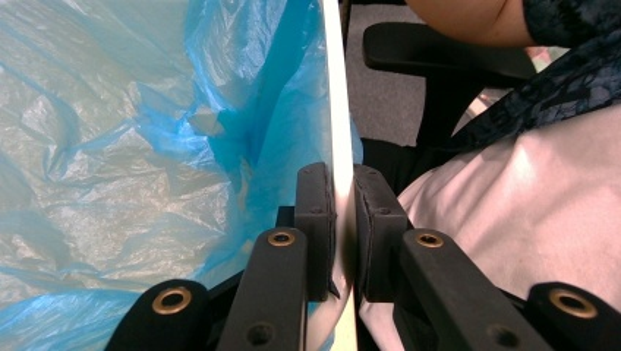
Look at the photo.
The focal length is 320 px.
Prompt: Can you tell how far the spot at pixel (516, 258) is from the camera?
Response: 30 cm

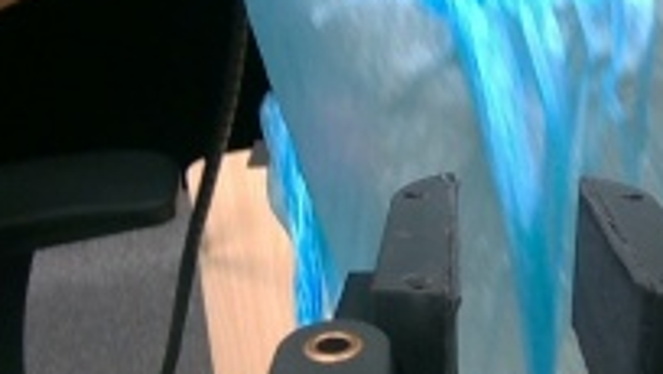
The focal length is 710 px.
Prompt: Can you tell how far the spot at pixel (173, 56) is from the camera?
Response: 135 cm

